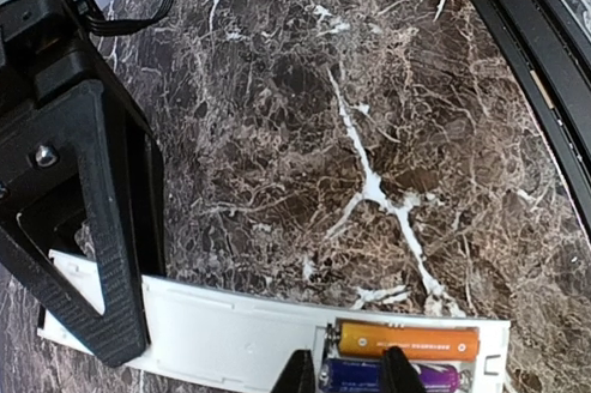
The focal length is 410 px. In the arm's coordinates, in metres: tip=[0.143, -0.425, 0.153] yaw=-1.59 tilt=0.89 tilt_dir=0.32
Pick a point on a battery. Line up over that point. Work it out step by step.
Battery: pixel (360, 339)
Spot straight below the gripper: (443, 330)
Offset right in the image ≈ -0.002 m
Offset up in the image ≈ 0.006 m, after correcting for the viewing angle (in raw pixels, the point is below the landing spot)
Image right, in the arm's axes = (cos(yaw), sin(yaw)) = (cos(-1.59), sin(-1.59)) = (-0.019, -1.000)
Image up, in the arm's axes = (-sin(yaw), cos(yaw)) = (1.000, -0.019)
Move = offset right × image right + offset up × image up = -0.002 × (-0.019, -1.000) + 0.006 × (1.000, -0.019) = (0.006, 0.002) m
Goal = tip + move = (0.143, -0.425) + (0.006, 0.002) = (0.149, -0.423) m
Distance to move = √(0.006² + 0.002²) = 0.006 m
Already lined up (within 0.02 m)? 0.006 < 0.02, so yes
